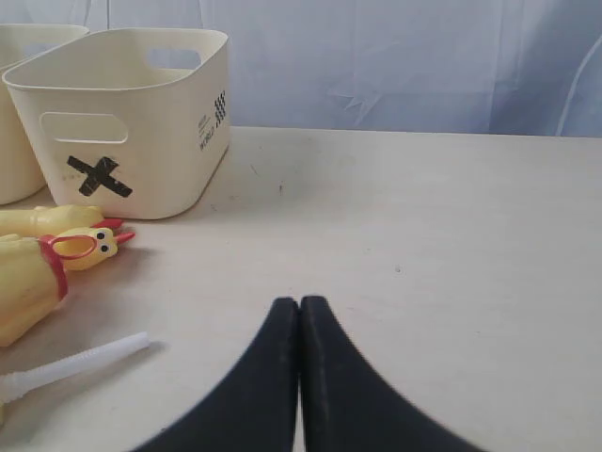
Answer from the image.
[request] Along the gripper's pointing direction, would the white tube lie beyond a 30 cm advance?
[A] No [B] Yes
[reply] [A] No
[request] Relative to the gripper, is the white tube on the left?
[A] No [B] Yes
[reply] [B] Yes
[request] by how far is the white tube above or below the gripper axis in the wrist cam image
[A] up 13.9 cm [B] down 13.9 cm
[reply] [B] down 13.9 cm
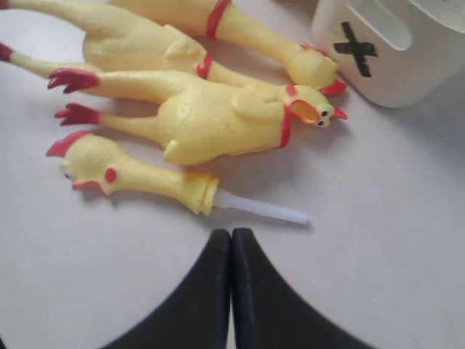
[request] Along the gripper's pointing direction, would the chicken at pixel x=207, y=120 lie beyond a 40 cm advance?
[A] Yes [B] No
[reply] [B] No
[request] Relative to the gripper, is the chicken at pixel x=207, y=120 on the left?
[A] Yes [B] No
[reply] [A] Yes
